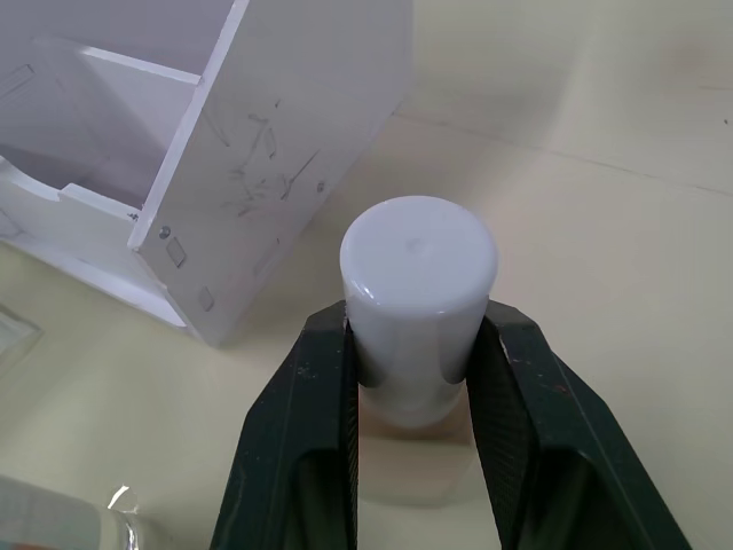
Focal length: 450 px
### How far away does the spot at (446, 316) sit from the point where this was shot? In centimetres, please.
6.8 cm

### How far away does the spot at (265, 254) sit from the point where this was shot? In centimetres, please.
18.9 cm

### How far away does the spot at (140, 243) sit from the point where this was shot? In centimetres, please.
12.6 cm

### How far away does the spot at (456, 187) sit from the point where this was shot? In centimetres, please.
23.1 cm

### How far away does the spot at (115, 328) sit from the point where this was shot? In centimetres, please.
19.4 cm

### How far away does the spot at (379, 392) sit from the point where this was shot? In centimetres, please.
8.7 cm

